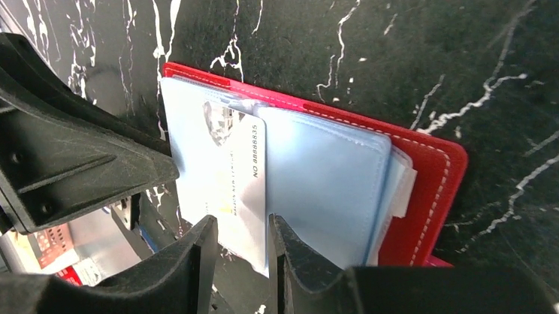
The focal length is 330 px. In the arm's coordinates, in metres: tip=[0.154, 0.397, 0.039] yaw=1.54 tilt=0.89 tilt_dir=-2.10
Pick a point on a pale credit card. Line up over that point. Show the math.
Pale credit card: at (239, 173)
Where the gripper would land: (260, 211)
Error right in the picture ≈ -0.013 m
Error up in the picture ≈ 0.016 m
Picture right, in the arm's axes = (cos(yaw), sin(yaw)) = (cos(1.54), sin(1.54)) = (0.031, 1.000)
Picture up, in the arm's axes = (-sin(yaw), cos(yaw)) = (-1.000, 0.031)
Move = error right × picture right + error up × picture up = -0.013 × (0.031, 1.000) + 0.016 × (-1.000, 0.031) = (-0.016, -0.013) m
Target = tip + move = (0.154, 0.397) + (-0.016, -0.013) = (0.138, 0.384) m
Distance to move = √((-0.016)² + (-0.013)²) = 0.021 m
Lined up before the move (within 0.02 m)? 0.021 ≥ 0.02, so no
